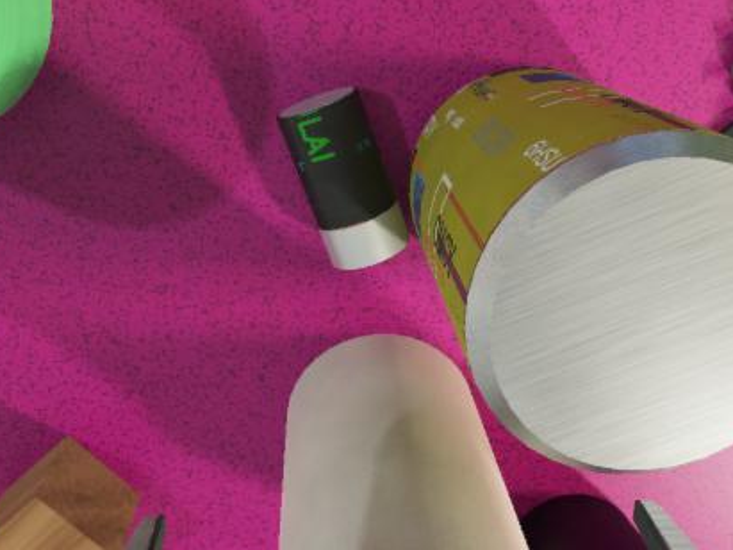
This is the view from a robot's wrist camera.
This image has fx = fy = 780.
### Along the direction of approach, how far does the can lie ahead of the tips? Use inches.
0.8

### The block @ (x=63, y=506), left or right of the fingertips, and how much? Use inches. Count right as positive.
-3.9

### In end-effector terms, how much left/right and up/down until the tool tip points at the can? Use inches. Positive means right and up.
1.6, 1.5

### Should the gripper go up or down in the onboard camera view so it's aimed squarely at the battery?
up

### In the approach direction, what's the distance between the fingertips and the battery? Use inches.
4.1

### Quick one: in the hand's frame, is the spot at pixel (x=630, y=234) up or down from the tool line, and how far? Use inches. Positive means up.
1.8

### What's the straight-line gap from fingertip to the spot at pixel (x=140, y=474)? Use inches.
6.8

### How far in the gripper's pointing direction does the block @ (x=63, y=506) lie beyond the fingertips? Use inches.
3.7

